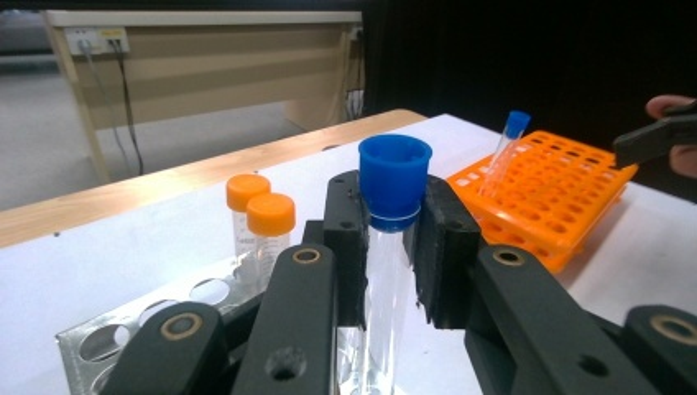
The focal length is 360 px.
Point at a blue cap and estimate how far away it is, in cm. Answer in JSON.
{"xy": [400, 199], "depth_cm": 9.4}
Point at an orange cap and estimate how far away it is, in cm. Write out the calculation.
Position in the image: (272, 206)
Endpoints: (247, 214), (295, 214)
Span in the image = 295 − 247 = 48 px
Physical span ≈ 2.0 cm
Distance = focal length × physical span / span in the image = 360 × 2.0 / 48 = 15.0 cm
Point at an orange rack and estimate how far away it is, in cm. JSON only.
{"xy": [559, 185], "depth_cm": 36.4}
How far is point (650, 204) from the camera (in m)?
0.432
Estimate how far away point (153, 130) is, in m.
2.057
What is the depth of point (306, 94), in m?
1.816
